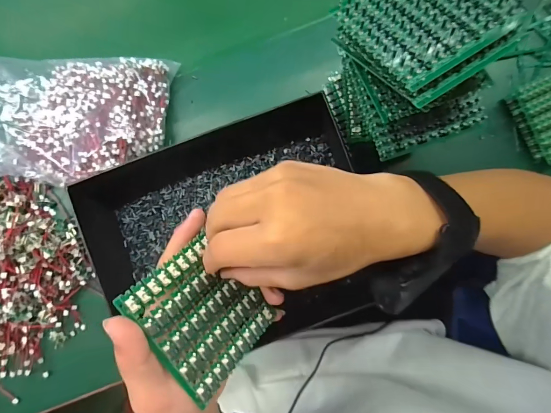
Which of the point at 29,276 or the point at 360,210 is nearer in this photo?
the point at 360,210

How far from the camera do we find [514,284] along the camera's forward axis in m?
0.27

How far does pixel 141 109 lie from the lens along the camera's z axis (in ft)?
1.12

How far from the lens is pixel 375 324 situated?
0.49m

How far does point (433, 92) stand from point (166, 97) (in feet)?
0.92

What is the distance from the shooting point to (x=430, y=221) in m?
0.19

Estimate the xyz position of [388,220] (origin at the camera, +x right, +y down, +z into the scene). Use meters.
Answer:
(0.066, 0.008, 0.185)

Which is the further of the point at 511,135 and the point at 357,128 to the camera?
the point at 511,135

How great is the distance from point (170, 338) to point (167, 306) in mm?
19

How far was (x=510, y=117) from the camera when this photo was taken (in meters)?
0.35

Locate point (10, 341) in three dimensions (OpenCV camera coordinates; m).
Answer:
(-0.281, 0.144, 0.358)

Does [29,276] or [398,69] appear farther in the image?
[29,276]

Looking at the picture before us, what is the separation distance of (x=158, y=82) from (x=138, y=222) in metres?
0.15

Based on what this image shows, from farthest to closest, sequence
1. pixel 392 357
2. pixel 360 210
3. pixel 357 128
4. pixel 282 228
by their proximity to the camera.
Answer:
pixel 392 357 → pixel 357 128 → pixel 360 210 → pixel 282 228

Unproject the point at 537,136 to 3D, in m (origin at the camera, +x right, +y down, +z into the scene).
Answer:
(0.282, -0.075, 0.336)

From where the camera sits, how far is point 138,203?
32.7 cm

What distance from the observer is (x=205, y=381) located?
20.7 cm

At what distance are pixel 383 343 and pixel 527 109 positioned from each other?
12.49 inches

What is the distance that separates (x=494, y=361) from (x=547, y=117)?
254mm

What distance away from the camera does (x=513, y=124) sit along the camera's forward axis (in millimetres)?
348

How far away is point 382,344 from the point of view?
0.41 metres

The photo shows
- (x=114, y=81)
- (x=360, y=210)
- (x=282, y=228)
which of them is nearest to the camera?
(x=282, y=228)

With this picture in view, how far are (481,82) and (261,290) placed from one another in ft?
0.72
